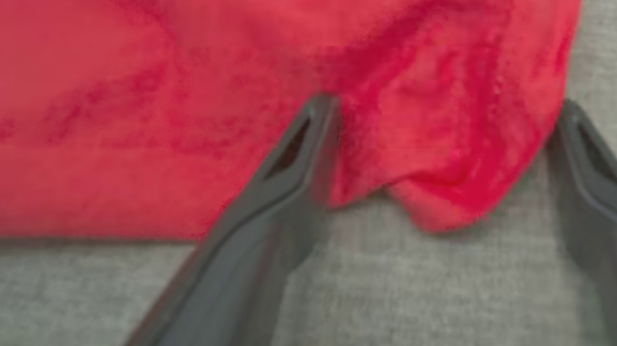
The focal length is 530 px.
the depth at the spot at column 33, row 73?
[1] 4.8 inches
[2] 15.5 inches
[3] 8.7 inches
1
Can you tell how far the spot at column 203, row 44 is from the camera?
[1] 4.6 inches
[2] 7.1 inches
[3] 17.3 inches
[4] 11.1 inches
1
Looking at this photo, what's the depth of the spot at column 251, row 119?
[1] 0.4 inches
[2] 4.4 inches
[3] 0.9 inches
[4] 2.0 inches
2
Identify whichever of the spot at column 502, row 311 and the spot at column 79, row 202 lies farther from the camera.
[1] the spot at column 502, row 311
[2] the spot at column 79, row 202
2
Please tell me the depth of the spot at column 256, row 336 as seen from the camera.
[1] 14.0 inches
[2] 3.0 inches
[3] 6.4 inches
2
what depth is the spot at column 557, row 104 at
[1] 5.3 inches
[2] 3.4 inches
2
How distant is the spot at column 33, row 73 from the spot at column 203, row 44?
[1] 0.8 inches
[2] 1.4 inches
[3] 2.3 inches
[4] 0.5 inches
2
